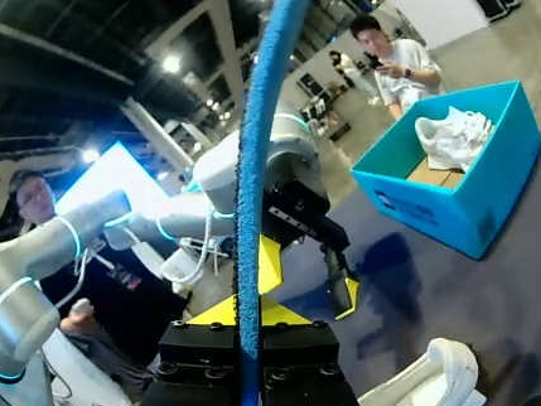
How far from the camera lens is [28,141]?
3.96 meters

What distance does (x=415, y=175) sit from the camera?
632mm

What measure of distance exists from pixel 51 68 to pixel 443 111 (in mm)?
5832

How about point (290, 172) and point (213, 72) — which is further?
point (213, 72)

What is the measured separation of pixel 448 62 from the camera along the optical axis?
3224 millimetres

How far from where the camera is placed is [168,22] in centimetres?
458.5

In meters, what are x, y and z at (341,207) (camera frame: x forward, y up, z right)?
(0.867, -0.015, 0.236)

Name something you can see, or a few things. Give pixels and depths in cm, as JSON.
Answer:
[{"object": "insole", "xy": [259, 141], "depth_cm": 6.8}]

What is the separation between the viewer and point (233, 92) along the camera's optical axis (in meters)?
6.90

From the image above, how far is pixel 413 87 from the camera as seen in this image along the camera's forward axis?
1373 mm

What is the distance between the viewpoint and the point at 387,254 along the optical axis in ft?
1.70

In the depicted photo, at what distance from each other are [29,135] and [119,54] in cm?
276.2

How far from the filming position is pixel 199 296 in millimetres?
3752

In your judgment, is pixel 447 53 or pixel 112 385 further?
pixel 447 53

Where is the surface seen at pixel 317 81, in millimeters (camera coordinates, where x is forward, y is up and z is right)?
(6576, 3269, 1303)

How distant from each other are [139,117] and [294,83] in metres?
4.20

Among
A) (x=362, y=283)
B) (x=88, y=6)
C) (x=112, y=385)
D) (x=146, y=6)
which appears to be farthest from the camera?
(x=146, y=6)

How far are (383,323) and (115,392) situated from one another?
10.948 feet
